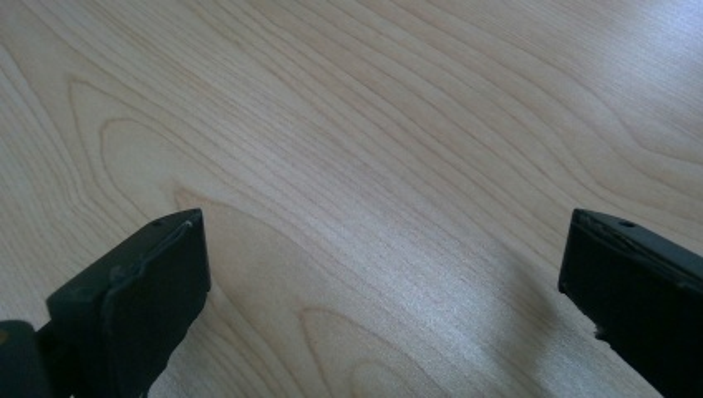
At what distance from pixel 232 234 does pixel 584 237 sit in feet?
0.306

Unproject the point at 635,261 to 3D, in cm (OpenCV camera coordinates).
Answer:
(5.2, 1.1, 6.5)

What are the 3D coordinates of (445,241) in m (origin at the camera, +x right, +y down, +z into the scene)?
(0.029, 0.013, 0.111)

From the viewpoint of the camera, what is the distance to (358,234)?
0.112 m

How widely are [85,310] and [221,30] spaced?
0.133 metres

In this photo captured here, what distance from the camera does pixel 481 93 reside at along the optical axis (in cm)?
13.7

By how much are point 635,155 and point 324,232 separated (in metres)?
0.112

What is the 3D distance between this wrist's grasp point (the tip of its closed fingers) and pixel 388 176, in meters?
0.017

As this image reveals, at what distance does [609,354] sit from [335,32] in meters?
0.146

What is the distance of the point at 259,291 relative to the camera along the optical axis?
10.4cm

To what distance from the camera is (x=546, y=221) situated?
0.114 meters

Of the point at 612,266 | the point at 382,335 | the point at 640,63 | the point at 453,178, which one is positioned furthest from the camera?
the point at 640,63

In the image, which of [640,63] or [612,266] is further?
[640,63]

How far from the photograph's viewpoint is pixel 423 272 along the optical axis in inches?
4.20

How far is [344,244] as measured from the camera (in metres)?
0.110

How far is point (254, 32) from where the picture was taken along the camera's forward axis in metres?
0.151

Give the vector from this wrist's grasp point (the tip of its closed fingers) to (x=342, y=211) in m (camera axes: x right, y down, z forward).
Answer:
(-0.012, -0.002, 0.003)

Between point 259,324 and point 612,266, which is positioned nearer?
point 612,266

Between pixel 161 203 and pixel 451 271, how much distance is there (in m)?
0.094

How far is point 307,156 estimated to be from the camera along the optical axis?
0.124 metres

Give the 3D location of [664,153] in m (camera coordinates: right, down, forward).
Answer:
(0.110, -0.016, 0.125)

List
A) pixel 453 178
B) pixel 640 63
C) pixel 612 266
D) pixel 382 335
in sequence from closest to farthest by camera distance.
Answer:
pixel 612 266
pixel 382 335
pixel 453 178
pixel 640 63

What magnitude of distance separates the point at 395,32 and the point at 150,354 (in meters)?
0.142

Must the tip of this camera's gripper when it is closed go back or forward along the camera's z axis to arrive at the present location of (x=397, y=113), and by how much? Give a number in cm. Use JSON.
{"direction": "forward", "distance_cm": 2.0}

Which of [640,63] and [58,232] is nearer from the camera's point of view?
[58,232]

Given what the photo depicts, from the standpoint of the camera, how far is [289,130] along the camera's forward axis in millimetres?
129

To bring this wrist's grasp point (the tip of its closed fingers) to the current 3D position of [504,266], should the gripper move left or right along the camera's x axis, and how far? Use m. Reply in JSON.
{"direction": "right", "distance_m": 0.037}
